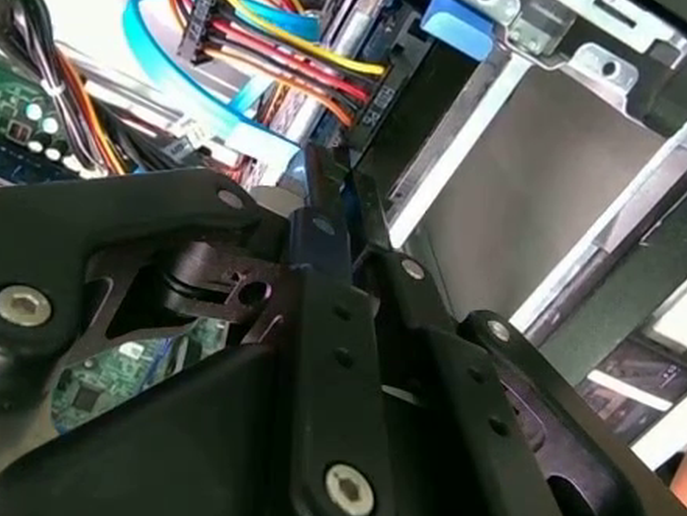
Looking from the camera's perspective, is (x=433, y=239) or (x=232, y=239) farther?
(x=433, y=239)

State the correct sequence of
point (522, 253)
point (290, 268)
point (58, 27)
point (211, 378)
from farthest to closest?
point (58, 27) > point (522, 253) > point (290, 268) > point (211, 378)

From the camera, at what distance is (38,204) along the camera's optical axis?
0.271 feet

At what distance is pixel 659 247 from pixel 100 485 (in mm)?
144

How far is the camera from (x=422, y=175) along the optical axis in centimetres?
17.0

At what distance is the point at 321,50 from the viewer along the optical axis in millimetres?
149

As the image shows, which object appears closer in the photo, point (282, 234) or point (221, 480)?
point (221, 480)

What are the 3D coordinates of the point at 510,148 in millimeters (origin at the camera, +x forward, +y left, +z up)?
(271, -71, 47)

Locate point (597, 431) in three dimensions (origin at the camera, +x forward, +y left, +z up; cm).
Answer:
(10.6, -4.1, -2.8)

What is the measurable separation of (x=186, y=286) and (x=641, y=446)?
42.1 centimetres

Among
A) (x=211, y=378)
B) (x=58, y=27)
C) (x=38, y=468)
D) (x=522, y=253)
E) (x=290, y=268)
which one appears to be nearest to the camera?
(x=38, y=468)

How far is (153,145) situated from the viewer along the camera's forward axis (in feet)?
0.843

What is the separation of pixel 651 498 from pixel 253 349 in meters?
0.062

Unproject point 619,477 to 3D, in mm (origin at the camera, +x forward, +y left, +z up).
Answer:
(97, -41, -33)

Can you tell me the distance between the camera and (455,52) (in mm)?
152

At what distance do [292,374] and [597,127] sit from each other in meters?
0.171

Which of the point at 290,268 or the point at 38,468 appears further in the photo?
the point at 290,268

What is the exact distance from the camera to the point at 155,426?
7.0 centimetres

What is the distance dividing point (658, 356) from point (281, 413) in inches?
15.02

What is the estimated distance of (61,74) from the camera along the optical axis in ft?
0.745

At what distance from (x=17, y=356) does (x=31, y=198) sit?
0.096 feet

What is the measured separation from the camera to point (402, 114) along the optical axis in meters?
0.160

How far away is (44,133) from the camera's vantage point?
29.1 cm
